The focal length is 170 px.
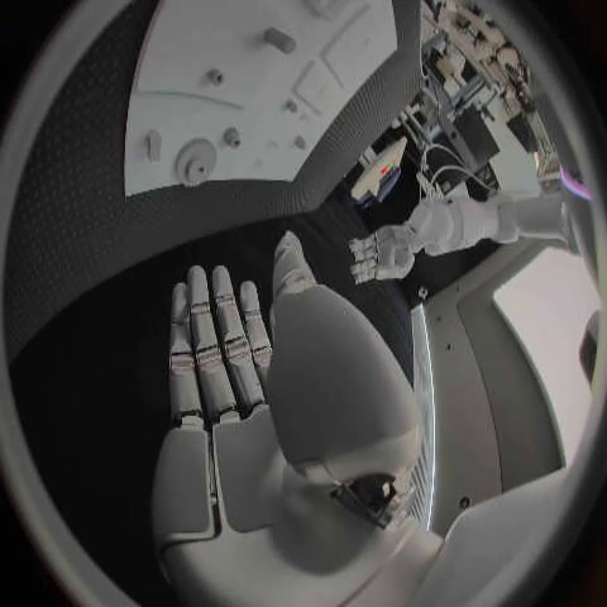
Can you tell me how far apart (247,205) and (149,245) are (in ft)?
0.749

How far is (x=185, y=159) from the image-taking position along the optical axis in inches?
6.17

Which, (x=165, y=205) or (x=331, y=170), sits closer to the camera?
(x=165, y=205)

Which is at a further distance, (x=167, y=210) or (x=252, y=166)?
(x=252, y=166)

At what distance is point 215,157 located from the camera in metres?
0.190

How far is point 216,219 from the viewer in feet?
1.059

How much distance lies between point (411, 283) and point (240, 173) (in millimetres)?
3305

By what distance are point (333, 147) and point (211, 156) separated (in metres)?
0.371

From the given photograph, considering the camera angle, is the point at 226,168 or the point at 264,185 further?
the point at 264,185

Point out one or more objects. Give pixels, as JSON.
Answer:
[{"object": "board", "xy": [202, 52]}]

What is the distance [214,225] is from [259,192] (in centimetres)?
12.4

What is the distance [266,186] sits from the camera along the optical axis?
36.3 cm

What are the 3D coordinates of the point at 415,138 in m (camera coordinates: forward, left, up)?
(0.966, -0.985, 1.109)

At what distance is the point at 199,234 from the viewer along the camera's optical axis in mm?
311

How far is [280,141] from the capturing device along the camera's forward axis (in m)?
0.264

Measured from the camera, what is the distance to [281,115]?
215mm

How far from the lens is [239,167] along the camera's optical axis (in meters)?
0.254

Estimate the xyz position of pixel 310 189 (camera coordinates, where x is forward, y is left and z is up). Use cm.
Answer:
(54.2, -4.2, 31.9)
